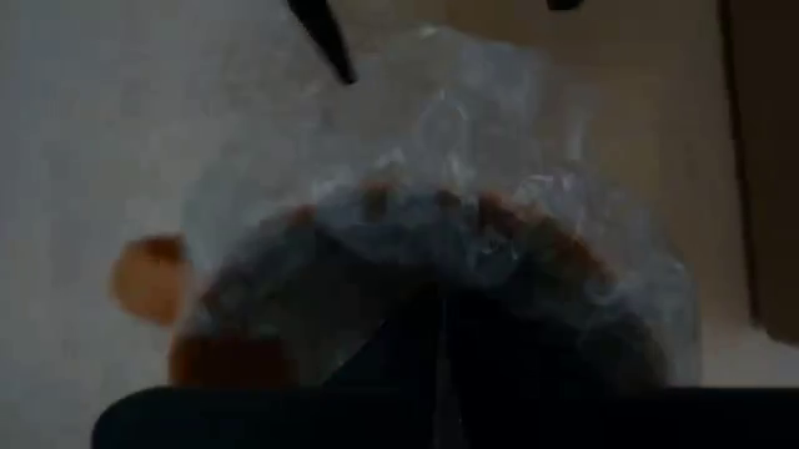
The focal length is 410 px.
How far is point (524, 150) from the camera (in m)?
0.18
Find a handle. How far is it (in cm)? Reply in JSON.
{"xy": [149, 277], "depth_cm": 16.1}
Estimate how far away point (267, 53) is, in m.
0.17
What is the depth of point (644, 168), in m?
0.18
